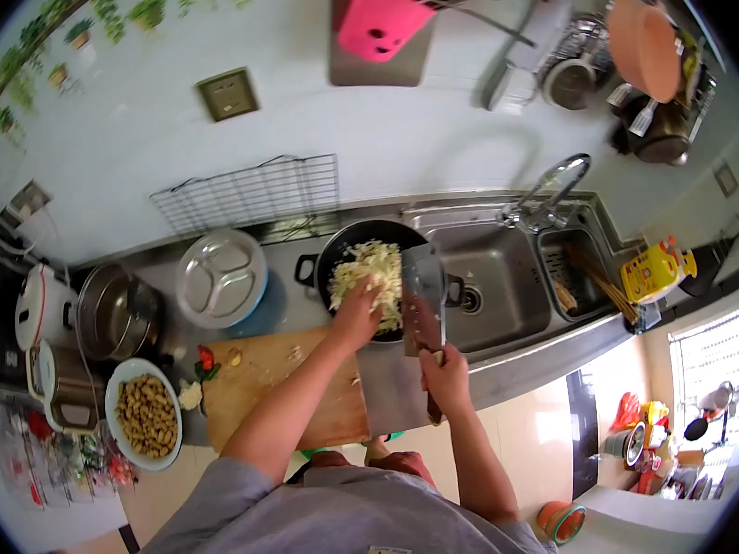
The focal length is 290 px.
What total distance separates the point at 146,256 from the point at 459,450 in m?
0.889

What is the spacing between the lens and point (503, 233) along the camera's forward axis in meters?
0.872

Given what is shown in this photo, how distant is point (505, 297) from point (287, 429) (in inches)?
30.60

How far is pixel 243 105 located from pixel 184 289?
407 millimetres

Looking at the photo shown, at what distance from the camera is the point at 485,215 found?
0.758 meters

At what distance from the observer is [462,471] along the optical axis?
1.134 ft

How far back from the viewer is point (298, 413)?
1.109 ft

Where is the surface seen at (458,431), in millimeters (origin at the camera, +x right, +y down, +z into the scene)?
(133, 227, 360)

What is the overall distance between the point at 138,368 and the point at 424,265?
2.202 feet

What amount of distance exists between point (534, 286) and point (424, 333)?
56.1cm

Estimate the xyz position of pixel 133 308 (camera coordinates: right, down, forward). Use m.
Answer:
(-0.479, 0.063, 0.430)

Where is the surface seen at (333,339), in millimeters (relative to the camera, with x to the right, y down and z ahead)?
(-57, 100, 442)

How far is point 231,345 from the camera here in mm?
576

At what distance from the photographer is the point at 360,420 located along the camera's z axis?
1.750ft

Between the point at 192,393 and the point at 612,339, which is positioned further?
the point at 612,339

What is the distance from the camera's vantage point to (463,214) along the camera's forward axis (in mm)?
770

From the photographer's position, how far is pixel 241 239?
1.864ft

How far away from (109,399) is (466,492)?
0.815 metres

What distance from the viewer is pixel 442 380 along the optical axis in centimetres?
39.2
